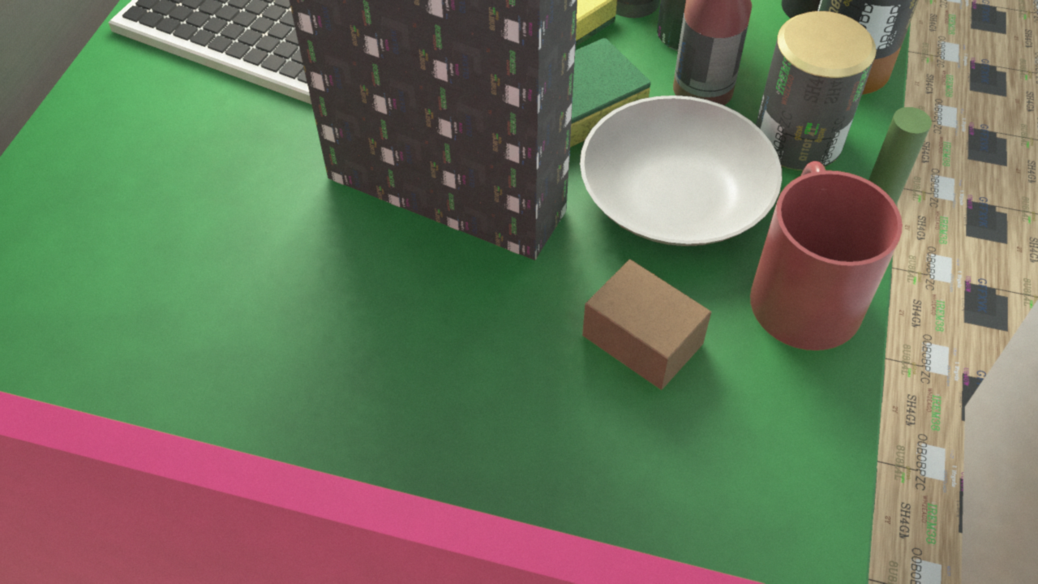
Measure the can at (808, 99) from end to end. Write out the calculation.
True size ≈ 12.5 cm
Edge pixels: (786, 167), (837, 13)
Size in pixels = √((837 − 786)² + (167 − 13)²) = 162 px
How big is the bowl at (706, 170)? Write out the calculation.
True size ≈ 15.6 cm
Edge pixels: (581, 170), (780, 170)
Size in pixels = 780 − 581 = 199 px
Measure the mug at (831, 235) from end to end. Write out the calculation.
True size ≈ 12.9 cm
Edge pixels: (784, 343), (858, 176)
Size in pixels = √((858 − 784)² + (343 − 176)²) = 183 px
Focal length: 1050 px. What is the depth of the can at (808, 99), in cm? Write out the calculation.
Depth = focal length × true size / size in pixels = 1050 × 12.5 / 162 = 81.0 cm
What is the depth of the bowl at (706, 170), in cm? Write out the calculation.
Depth = focal length × true size / size in pixels = 1050 × 15.6 / 199 = 82.3 cm
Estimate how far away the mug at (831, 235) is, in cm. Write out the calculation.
Depth = focal length × true size / size in pixels = 1050 × 12.9 / 183 = 74.0 cm
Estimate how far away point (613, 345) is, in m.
0.751
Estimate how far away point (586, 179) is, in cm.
81.7
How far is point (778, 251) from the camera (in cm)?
71.7
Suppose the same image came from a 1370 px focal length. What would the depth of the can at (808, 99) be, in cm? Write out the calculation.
Depth = focal length × true size / size in pixels = 1370 × 12.5 / 162 = 105.7 cm
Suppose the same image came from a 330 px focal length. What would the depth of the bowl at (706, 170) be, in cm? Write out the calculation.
Depth = focal length × true size / size in pixels = 330 × 15.6 / 199 = 25.9 cm
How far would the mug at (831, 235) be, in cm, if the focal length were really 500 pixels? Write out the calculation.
Depth = focal length × true size / size in pixels = 500 × 12.9 / 183 = 35.2 cm
